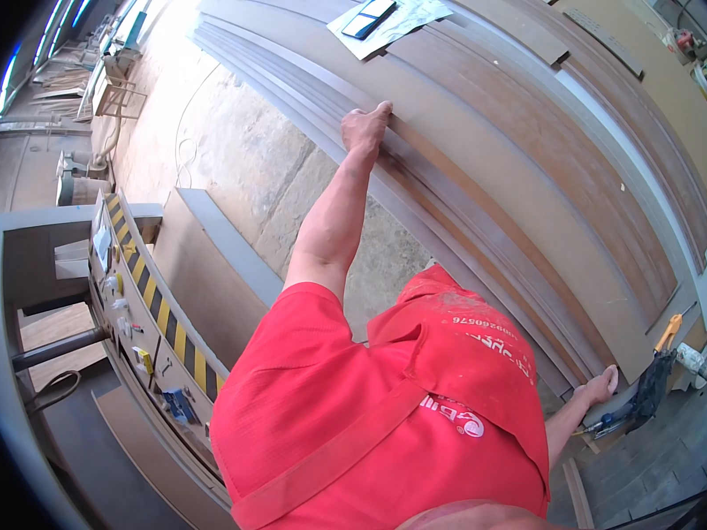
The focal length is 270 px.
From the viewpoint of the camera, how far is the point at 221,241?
5.424 feet

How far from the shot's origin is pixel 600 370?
0.430m

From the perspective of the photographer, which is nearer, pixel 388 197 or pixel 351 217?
pixel 351 217

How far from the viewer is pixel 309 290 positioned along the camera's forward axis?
320 mm

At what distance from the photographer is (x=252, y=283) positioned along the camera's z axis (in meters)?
1.534

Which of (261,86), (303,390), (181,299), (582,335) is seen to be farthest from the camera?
(181,299)

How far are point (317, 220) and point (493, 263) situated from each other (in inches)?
14.24

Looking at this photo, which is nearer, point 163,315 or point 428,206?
point 428,206

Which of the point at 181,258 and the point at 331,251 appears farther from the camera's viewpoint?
the point at 181,258

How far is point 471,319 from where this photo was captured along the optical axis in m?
0.401

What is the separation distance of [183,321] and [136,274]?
36.5 centimetres

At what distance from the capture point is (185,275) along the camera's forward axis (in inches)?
70.66

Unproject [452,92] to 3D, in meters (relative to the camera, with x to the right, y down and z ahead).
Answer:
(0.210, -0.382, 0.481)

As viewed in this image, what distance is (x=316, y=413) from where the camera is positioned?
18.1 centimetres

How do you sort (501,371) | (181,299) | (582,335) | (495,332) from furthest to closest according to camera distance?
1. (181,299)
2. (582,335)
3. (495,332)
4. (501,371)

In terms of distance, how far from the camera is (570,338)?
46.0 cm

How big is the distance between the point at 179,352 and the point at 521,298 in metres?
1.204

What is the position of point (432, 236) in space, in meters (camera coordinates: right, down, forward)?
(0.170, -0.063, 0.568)

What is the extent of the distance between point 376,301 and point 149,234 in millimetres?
1987

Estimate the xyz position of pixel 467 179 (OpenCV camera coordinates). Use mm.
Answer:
(213, -162, 461)

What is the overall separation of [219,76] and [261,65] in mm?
2111

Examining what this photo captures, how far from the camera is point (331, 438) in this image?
169 mm

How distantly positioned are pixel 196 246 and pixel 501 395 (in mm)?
1920
